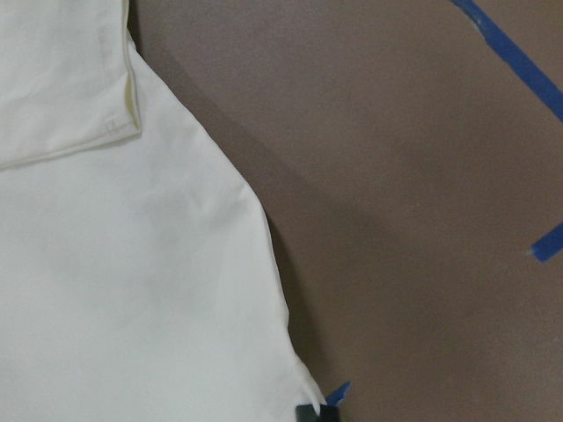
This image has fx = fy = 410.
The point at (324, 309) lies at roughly 9 in from the camera.
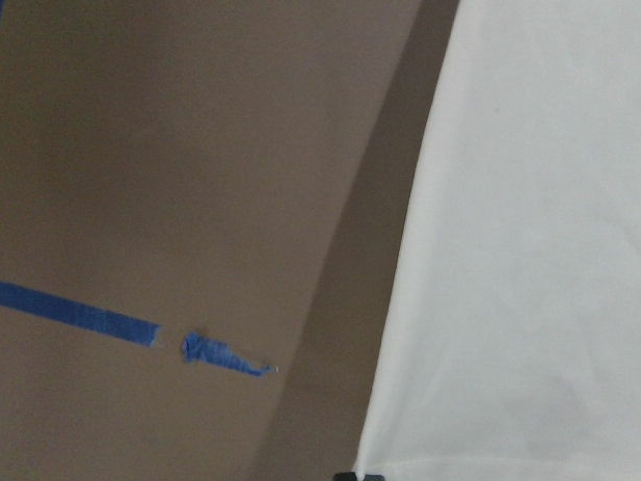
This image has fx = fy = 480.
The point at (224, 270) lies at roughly 8 in from the camera.
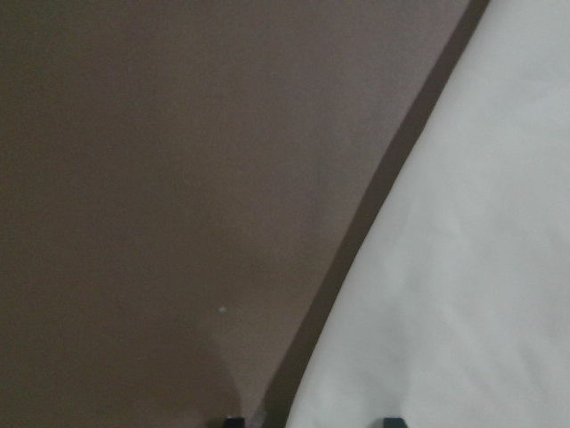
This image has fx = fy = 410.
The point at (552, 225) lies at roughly 7 in from the camera.
